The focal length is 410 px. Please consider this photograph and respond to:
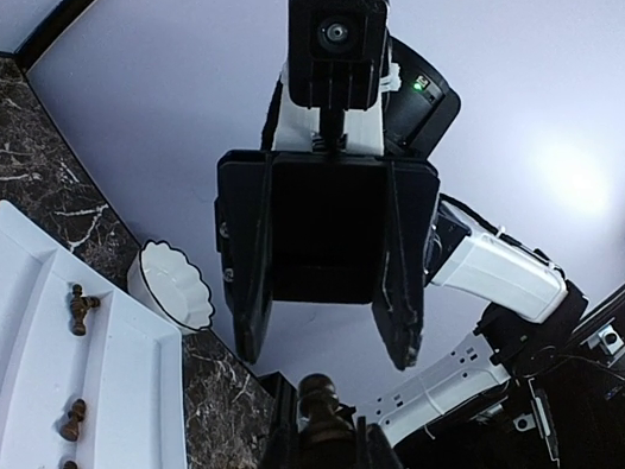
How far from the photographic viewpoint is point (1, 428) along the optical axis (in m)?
0.228

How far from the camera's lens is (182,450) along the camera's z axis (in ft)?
1.155

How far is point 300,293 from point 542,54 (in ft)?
2.004

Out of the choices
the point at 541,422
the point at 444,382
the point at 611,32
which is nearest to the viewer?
the point at 444,382

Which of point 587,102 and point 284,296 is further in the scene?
point 587,102

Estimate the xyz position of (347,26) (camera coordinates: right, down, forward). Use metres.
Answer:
(0.012, -0.074, 0.132)

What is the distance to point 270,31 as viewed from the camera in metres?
0.555

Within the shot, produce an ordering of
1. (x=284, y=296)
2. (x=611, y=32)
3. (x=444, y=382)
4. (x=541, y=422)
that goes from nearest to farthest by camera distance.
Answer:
(x=284, y=296)
(x=444, y=382)
(x=611, y=32)
(x=541, y=422)

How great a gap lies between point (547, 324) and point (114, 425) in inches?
17.61

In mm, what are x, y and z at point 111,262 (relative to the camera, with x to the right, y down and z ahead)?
(-261, 38, 486)

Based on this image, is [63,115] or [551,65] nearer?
[551,65]

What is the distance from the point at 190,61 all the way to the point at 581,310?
61.9cm

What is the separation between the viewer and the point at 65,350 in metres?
0.338

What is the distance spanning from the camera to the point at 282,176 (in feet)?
0.543

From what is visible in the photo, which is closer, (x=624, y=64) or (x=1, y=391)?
(x=1, y=391)

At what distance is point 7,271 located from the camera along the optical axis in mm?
320

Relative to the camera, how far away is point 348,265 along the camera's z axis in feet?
0.600

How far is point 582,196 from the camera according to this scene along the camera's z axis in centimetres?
61.5

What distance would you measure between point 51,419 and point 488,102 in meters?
0.686

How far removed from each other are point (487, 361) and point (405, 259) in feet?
1.165

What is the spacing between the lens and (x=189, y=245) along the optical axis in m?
0.650

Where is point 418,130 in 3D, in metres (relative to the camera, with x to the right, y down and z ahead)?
(0.067, -0.066, 0.247)

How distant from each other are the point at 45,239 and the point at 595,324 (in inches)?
35.85
